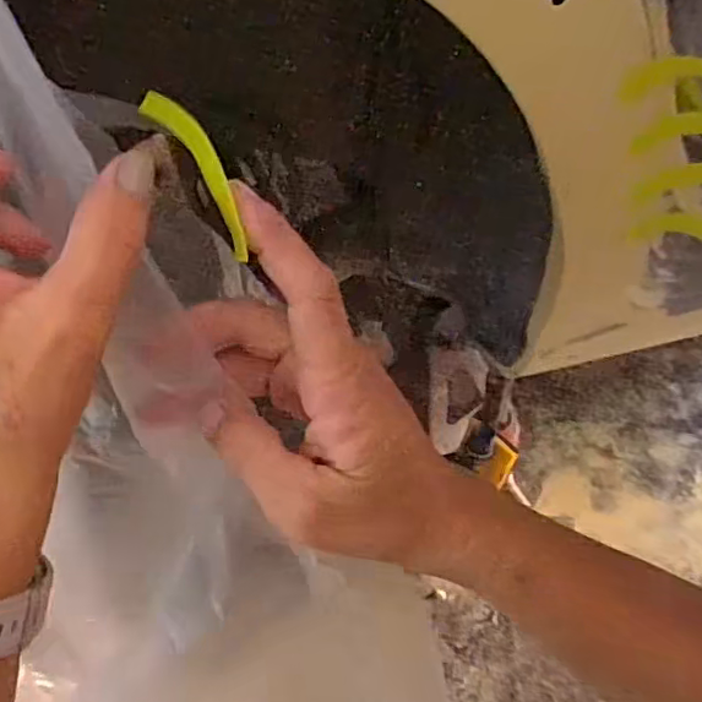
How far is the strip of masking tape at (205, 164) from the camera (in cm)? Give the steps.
Opposite edges: (145, 94), (251, 253)
Physical size ≈ 6.4 cm
Apparent size = √((251 - 145)² + (253 - 94)²) = 191 px
Focal length ≈ 700 px
Depth = focal length × physical size / apparent size = 700 × 6.4 / 191 = 23.5 cm
